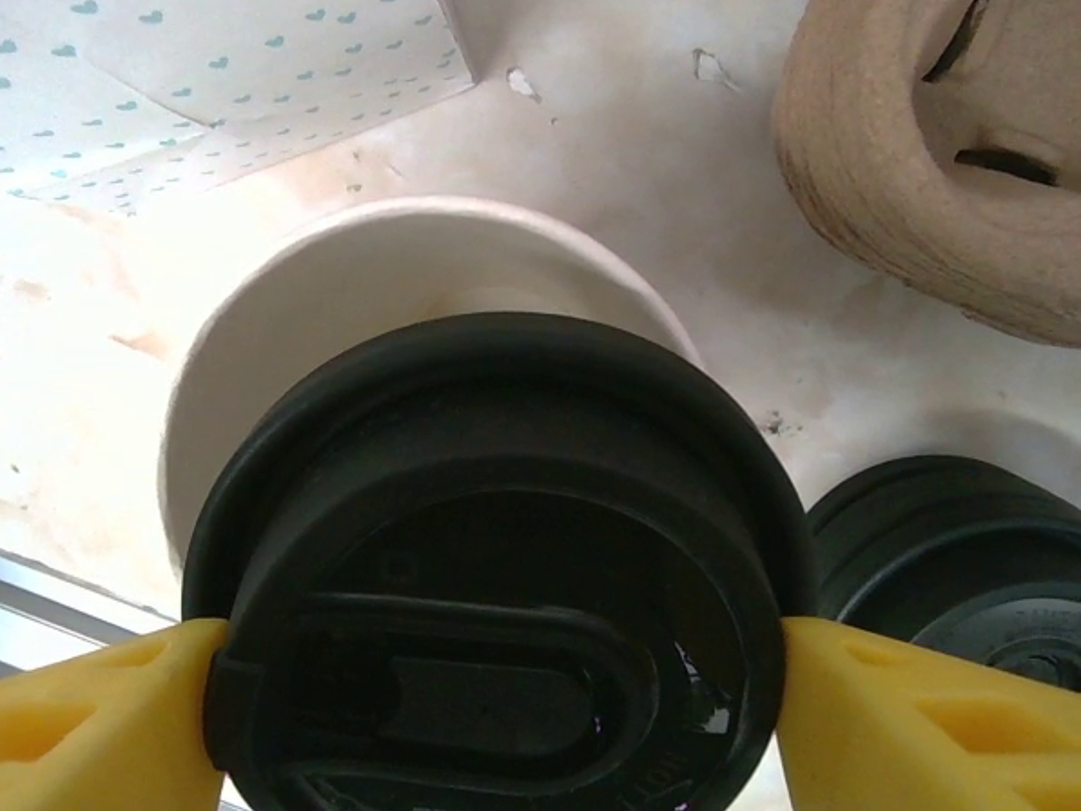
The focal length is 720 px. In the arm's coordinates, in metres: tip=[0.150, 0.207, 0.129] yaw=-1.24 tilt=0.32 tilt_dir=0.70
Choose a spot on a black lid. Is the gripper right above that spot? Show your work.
Black lid: at (486, 550)
Where the gripper would land: (505, 656)
Gap right in the image ~ -0.001 m
Gap up in the image ~ 0.018 m
Image right, in the arm's axes = (cos(yaw), sin(yaw)) = (cos(-1.24), sin(-1.24)) = (0.325, -0.946)
Image up, in the arm's axes = (-sin(yaw), cos(yaw)) = (0.946, 0.325)
Move = gap right * image right + gap up * image up = -0.001 * (0.325, -0.946) + 0.018 * (0.946, 0.325) = (0.017, 0.007) m
Goal = tip + move = (0.150, 0.207) + (0.017, 0.007) = (0.167, 0.214) m
Length of the move = sqrt(0.017**2 + 0.007**2) = 0.018 m
Lined up (within 0.02 m)? 0.018 < 0.02, so yes
